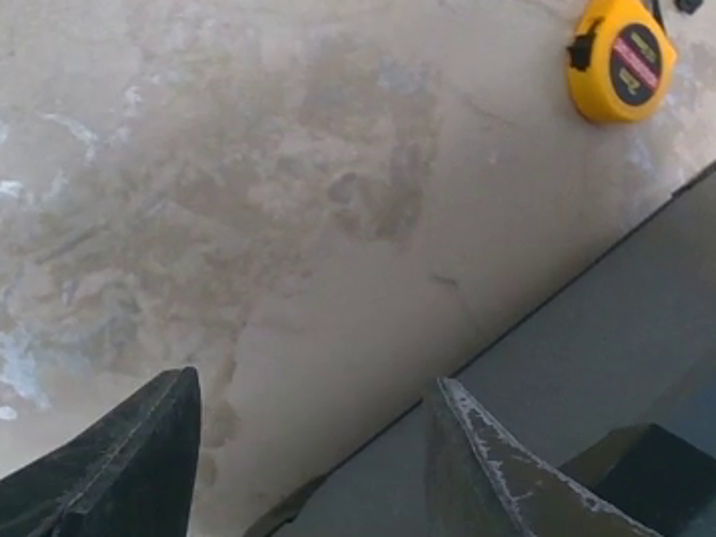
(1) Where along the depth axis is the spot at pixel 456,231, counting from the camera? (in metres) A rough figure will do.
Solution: The depth is 0.40 metres.
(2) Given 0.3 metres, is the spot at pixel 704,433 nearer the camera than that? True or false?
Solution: true
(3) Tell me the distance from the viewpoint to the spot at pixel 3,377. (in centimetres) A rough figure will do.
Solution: It's roughly 29 centimetres from the lens.
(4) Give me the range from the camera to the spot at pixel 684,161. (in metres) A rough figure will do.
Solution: The camera is 0.48 metres from the spot at pixel 684,161.
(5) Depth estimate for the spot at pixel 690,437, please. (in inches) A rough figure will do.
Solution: Around 6 inches.
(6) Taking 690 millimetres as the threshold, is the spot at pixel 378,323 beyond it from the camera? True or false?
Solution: false
